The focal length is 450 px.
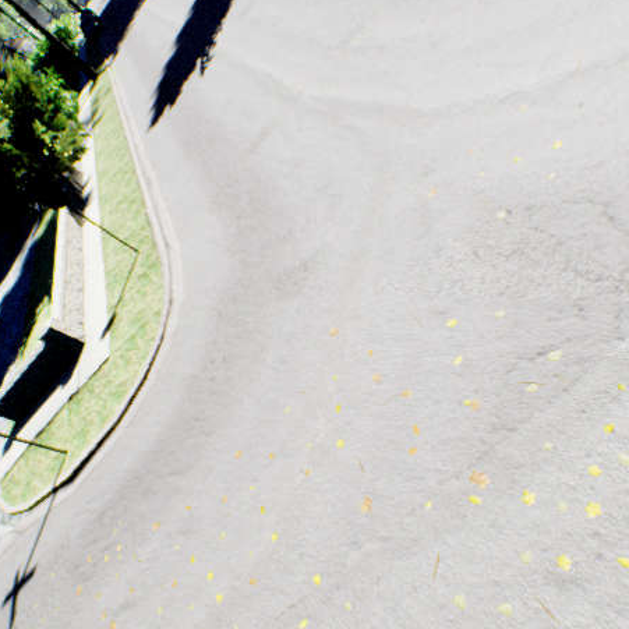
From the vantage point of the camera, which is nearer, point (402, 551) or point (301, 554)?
point (402, 551)

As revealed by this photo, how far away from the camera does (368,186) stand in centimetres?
663

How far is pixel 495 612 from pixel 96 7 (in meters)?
88.2

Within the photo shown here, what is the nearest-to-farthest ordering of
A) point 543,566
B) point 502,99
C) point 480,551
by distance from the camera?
1. point 543,566
2. point 480,551
3. point 502,99

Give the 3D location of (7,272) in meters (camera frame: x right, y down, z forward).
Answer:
(-14.53, -1.91, 21.04)

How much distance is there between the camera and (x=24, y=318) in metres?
15.4

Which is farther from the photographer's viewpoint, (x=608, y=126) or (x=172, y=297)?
(x=172, y=297)

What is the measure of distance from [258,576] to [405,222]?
14.7ft

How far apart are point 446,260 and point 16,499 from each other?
9.63m

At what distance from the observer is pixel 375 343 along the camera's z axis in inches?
201

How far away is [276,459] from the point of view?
5162 mm

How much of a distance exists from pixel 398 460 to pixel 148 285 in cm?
734

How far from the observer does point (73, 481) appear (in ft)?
26.2

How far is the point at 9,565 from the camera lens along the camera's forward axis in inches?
311

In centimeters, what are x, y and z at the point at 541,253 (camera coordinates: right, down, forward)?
(219, -57, 442)

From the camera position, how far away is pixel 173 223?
1078cm

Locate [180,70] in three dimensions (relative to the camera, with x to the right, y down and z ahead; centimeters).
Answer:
(-504, -904, 1741)

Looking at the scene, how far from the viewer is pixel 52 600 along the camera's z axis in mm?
6581

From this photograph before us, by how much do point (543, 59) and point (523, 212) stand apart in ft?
7.46

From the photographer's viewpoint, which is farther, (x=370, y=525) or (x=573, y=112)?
(x=573, y=112)

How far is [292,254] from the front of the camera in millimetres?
7015

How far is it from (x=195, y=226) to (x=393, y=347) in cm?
646

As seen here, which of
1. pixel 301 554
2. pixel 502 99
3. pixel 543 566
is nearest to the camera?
pixel 543 566
